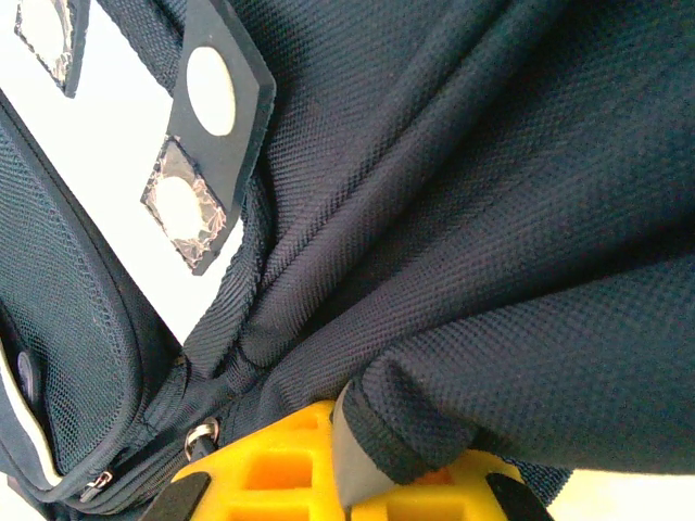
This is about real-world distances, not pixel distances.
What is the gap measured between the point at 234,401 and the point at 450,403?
86 millimetres

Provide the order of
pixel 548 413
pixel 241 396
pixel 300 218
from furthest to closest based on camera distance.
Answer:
pixel 241 396
pixel 300 218
pixel 548 413

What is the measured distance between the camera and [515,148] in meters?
0.07

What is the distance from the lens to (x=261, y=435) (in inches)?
2.94

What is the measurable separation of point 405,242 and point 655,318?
0.04 meters

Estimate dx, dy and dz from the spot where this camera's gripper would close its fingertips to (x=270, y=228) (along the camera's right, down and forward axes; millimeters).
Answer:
(-18, -43, 2)

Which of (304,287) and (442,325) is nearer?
(442,325)

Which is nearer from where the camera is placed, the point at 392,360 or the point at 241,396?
the point at 392,360

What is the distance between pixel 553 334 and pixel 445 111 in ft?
0.12

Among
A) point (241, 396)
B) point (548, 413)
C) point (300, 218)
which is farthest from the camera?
point (241, 396)

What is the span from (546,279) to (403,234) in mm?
30

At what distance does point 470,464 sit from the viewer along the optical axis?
0.07m

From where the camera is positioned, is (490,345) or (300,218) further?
(300,218)

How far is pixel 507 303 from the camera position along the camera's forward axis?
0.06m

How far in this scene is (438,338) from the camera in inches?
2.42

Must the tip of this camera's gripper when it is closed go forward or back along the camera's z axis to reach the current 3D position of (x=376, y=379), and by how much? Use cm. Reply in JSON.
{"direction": "back", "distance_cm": 3.2}

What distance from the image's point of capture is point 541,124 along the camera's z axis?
6.6 cm

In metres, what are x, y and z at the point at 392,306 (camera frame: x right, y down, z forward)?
(0.008, 0.007, 0.072)

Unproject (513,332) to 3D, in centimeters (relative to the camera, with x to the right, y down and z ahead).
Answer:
(2.2, 0.9, 5.6)

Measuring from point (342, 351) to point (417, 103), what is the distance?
45 mm

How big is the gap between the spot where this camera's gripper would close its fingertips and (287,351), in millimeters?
25

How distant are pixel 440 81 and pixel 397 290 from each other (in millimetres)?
34

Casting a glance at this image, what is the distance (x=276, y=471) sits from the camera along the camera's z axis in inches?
2.78

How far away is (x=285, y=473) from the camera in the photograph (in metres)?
0.07

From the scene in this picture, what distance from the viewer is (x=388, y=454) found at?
5.6 centimetres

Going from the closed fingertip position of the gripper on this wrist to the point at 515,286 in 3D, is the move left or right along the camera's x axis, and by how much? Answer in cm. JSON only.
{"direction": "right", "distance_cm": 2.3}

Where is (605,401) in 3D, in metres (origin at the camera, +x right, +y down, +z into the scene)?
(0.030, 0.016, 0.049)
